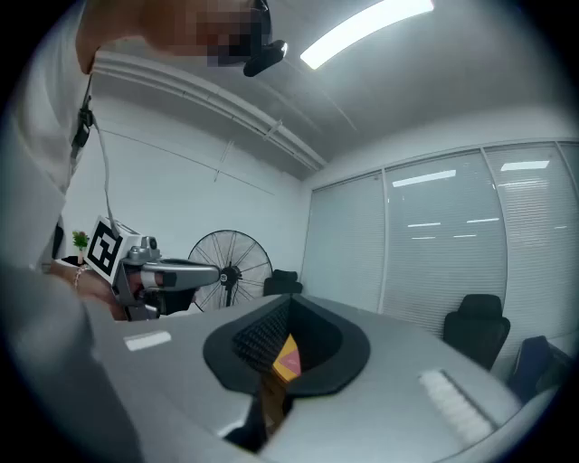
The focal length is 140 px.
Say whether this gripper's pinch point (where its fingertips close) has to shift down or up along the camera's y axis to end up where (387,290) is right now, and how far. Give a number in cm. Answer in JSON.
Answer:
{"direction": "down", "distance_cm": 52.0}

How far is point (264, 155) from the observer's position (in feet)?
6.391

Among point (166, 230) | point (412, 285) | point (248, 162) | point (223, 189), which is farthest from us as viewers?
point (248, 162)

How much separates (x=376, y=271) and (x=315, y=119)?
2409 mm

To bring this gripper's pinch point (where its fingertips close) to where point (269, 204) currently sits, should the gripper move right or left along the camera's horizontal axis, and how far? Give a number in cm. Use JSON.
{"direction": "left", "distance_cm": 31.9}

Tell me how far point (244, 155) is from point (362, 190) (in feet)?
5.335

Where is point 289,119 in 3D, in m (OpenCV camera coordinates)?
(-0.046, -1.838, 1.953)

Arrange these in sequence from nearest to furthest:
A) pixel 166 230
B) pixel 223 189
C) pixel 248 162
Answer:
1. pixel 166 230
2. pixel 223 189
3. pixel 248 162

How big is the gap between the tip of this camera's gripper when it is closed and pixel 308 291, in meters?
1.817

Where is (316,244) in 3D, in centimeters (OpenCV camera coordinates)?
(33.3, 22.9, 182.2)

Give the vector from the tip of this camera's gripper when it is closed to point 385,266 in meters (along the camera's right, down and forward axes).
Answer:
(0.877, 0.304, 0.979)

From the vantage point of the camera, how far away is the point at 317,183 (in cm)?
204.4

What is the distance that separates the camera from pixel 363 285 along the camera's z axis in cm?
121.2

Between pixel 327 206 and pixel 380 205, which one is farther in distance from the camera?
pixel 327 206

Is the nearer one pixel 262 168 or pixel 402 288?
pixel 402 288

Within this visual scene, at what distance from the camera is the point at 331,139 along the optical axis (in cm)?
199.1

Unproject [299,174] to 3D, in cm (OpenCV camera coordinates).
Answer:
(14.9, -97.8, 236.8)

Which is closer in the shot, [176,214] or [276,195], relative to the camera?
[176,214]

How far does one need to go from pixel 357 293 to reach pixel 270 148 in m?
2.350

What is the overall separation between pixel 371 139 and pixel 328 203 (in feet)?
3.385

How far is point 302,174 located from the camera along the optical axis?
240.2 cm

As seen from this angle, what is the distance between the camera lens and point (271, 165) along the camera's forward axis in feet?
6.610

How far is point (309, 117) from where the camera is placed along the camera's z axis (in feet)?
6.087

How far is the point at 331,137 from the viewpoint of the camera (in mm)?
1997

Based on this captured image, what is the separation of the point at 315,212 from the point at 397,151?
4.320 ft

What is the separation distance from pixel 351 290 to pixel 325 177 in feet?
5.179

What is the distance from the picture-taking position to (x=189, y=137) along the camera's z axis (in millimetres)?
1278
